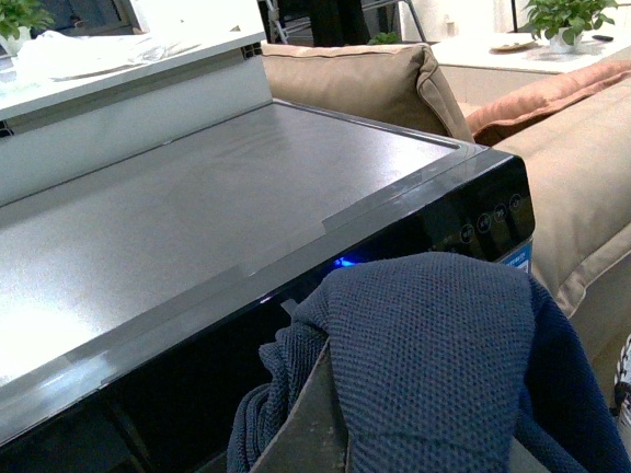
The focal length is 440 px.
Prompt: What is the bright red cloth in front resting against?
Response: The cloth in front is dark blue, not red.

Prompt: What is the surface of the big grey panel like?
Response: Smooth and slightly shiny

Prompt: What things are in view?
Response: Dark blue cloth, grey-topped black appliance, sofa, cushions, potted plants

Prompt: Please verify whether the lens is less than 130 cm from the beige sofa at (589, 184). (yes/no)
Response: Yes

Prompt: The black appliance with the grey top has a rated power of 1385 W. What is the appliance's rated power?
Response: 1385 W

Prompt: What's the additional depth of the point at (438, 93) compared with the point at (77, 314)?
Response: 43.7 cm

